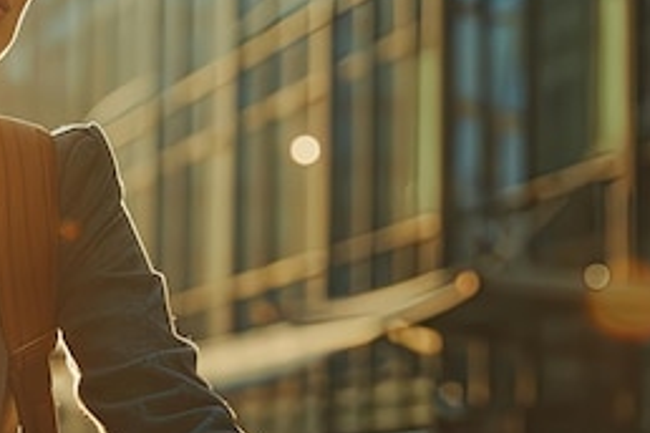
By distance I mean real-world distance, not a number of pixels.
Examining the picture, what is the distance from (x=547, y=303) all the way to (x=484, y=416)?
7.41ft

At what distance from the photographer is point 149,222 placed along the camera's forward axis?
132 feet

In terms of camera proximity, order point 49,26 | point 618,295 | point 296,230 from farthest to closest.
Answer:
point 49,26
point 296,230
point 618,295

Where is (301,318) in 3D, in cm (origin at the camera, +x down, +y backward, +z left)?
(93, -2703, 22)

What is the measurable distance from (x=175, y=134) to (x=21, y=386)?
117 feet

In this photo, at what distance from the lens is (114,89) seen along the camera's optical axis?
139 ft

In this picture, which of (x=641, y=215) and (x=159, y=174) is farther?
(x=159, y=174)

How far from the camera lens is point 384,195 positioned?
31.3 m

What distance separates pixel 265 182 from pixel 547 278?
10899mm

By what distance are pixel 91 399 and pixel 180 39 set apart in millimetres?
35336

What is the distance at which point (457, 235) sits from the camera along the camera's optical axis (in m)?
29.4

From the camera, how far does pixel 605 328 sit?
84.8ft

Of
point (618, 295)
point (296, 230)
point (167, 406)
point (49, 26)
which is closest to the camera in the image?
point (167, 406)

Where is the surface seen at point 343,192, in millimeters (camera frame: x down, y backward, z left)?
(-261, -32600, -206)

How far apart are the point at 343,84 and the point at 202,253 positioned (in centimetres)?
586

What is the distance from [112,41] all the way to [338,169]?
33.3ft

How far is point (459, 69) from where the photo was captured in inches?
1157

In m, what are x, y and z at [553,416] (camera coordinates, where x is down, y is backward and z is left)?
(1.84, -27.47, -2.09)

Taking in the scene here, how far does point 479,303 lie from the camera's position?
24750 mm

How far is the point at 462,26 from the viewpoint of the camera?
29267 mm

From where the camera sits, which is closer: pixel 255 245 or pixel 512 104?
pixel 512 104

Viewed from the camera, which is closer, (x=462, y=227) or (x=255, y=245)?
(x=462, y=227)

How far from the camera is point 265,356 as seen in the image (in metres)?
32.5
